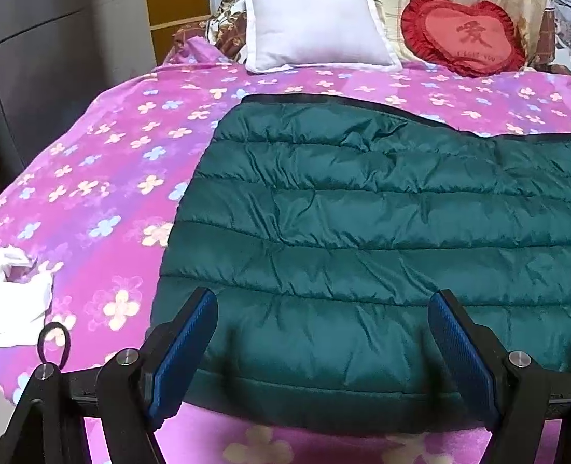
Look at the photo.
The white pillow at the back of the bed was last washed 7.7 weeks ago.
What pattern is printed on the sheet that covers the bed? A floral pattern
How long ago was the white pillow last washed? 7.7 weeks ago
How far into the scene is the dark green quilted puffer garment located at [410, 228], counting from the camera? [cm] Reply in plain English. 17.7 cm from the camera.
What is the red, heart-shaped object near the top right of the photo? It appears to be a decorative cushion.
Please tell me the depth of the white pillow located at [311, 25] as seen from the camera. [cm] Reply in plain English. Estimated at 72.5 cm.
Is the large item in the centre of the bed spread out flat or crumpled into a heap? Spread out flat
